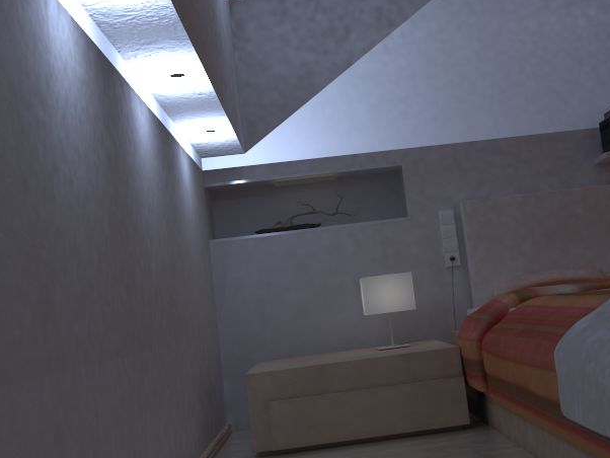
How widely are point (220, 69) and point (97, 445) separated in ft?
6.46

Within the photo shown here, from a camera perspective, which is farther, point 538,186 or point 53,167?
point 538,186

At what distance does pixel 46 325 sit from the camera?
1.75 metres

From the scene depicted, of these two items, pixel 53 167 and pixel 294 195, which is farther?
pixel 294 195

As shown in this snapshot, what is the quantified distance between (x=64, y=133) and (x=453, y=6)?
3114 millimetres

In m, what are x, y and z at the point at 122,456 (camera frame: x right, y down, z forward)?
(-0.44, 0.55, 2.25)

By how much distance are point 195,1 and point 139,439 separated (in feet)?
4.53

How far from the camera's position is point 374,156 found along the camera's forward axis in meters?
4.61

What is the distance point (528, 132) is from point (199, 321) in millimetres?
1984

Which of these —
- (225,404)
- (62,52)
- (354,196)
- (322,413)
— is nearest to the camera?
(62,52)

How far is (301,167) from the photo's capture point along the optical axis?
461 centimetres

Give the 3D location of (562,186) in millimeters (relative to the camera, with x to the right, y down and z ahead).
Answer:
(1342, -218, 4580)

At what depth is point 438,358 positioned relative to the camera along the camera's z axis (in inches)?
141

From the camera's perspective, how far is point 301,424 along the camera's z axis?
356 centimetres

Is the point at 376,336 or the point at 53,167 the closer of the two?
the point at 53,167

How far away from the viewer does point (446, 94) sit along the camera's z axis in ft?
15.2

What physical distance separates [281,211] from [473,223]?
1066mm

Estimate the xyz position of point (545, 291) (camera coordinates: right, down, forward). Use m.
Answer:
(0.94, 0.24, 3.46)

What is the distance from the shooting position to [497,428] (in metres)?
3.42

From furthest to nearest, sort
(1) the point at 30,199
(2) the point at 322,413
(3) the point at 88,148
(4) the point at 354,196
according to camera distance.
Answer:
(4) the point at 354,196 → (2) the point at 322,413 → (3) the point at 88,148 → (1) the point at 30,199

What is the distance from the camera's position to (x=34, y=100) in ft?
6.00

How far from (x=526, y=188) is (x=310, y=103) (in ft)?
3.95

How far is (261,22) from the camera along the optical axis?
4.68m
